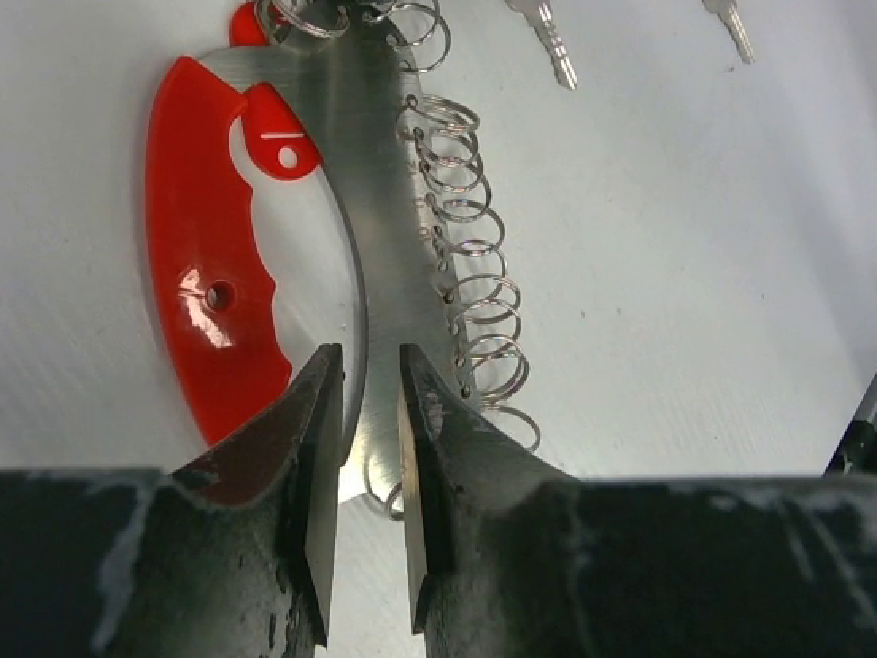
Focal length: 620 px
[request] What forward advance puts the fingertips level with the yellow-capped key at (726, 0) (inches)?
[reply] 7.9in
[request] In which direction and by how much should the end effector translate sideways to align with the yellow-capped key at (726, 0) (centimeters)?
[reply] right 16.8cm
